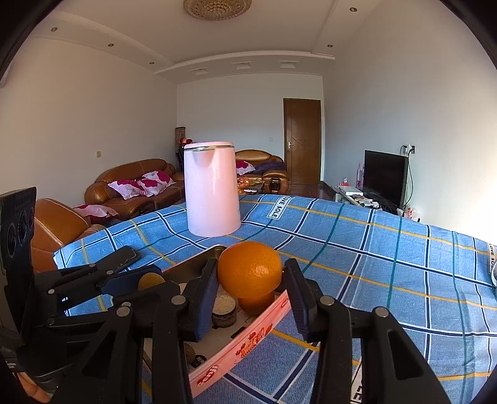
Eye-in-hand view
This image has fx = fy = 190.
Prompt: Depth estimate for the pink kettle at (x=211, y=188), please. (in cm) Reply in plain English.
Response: Roughly 41.0 centimetres from the viewpoint.

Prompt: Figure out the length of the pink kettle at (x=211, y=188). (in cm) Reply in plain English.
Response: 21.3 centimetres end to end.

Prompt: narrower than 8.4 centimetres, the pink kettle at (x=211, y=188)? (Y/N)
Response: N

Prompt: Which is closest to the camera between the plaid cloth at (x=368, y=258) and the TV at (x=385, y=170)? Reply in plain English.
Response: That would be the plaid cloth.

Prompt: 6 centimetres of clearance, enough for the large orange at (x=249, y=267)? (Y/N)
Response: Y

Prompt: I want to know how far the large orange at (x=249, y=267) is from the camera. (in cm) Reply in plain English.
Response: It's 10.2 centimetres away.

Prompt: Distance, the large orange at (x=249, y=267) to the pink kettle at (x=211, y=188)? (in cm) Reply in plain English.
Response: ~33.1 centimetres

